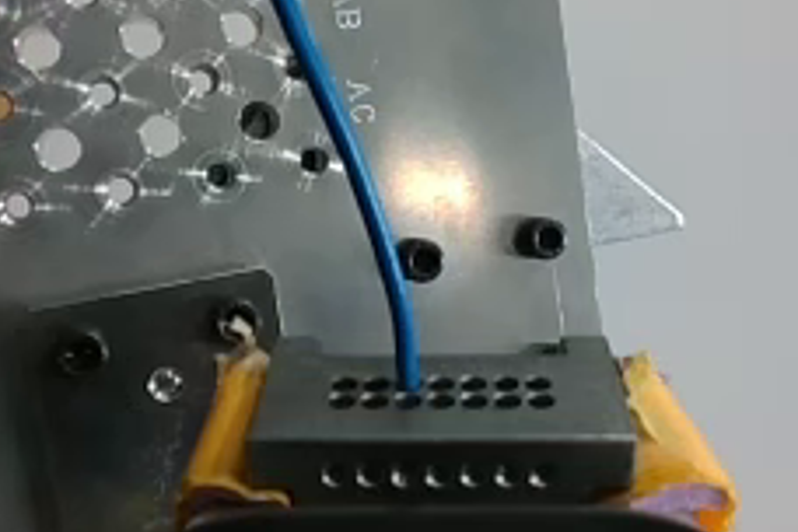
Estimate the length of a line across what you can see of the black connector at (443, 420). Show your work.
Real span ≈ 3.9 cm
Edge pixels: (257, 420), (628, 420)
Span in pixels = 628 − 257 = 371 px
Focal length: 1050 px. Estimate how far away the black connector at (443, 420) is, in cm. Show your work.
Distance from the camera = focal length × real span / span in pixels = 1050 × 3.9 / 371 = 11.0 cm
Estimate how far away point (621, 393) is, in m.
0.12
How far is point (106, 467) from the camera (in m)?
0.21
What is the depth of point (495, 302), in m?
0.24
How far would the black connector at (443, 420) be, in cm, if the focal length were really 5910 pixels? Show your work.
Distance from the camera = focal length × real span / span in pixels = 5910 × 3.9 / 371 = 62.1 cm
